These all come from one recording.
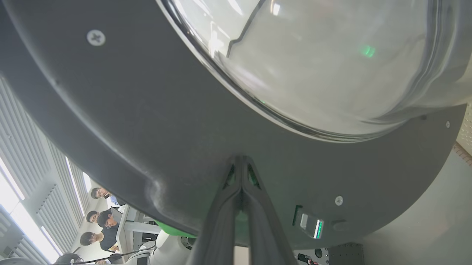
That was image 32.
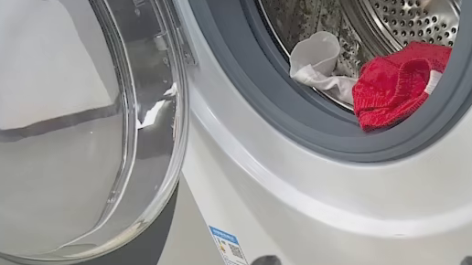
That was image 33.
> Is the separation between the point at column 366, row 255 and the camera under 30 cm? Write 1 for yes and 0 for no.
0
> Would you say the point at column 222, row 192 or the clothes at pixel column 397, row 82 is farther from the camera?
the point at column 222, row 192
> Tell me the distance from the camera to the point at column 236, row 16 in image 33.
53.7 cm
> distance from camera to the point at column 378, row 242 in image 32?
45.8 cm
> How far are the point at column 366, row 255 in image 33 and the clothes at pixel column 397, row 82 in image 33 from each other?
18.8 cm
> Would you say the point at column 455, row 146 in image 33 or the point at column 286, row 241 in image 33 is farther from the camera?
the point at column 286, row 241 in image 33
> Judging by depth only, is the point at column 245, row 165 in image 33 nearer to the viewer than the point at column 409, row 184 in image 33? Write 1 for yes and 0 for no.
0
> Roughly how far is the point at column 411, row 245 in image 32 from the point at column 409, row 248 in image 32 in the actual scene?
0.8 cm
